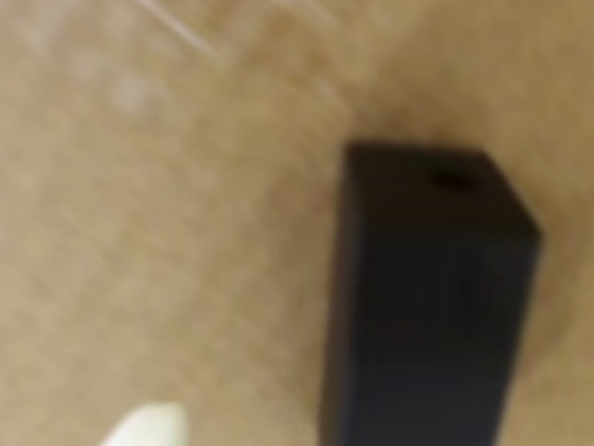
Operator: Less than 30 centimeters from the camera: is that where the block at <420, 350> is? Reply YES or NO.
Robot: YES.
